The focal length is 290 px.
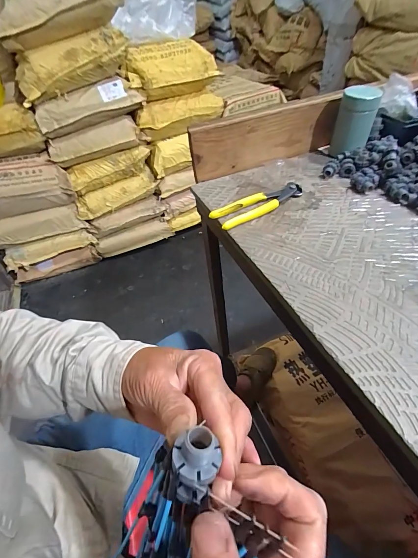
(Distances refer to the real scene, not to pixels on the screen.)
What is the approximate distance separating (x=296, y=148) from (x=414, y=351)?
0.46 meters

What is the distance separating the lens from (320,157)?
1.900 ft

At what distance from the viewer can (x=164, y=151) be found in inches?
54.69

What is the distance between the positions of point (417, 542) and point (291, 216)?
28.00 inches

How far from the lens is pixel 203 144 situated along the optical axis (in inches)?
19.59

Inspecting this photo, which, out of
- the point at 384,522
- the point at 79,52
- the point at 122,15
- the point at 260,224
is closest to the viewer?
the point at 260,224

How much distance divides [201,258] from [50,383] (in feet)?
4.28

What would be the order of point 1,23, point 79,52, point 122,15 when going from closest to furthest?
point 1,23
point 79,52
point 122,15

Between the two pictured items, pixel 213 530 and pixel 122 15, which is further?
pixel 122 15

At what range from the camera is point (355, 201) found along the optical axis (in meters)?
0.46

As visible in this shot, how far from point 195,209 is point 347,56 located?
57.76 inches

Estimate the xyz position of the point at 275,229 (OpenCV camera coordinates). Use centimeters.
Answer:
(9.9, -7.3, 42.8)

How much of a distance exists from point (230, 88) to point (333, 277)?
5.131 feet

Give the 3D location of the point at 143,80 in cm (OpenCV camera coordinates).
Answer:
(-26.3, -79.6, 115.6)

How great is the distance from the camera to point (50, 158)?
1220mm

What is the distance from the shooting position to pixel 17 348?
0.27 metres

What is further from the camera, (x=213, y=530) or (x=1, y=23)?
(x=1, y=23)

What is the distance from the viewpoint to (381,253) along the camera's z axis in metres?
0.37

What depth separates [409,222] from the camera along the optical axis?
0.41 meters

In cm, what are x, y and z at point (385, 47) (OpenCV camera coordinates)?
(103.5, -135.8, 168.8)

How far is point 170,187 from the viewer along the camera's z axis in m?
1.50

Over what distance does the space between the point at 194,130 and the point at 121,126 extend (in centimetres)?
94.2

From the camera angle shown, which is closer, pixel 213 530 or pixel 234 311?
pixel 213 530
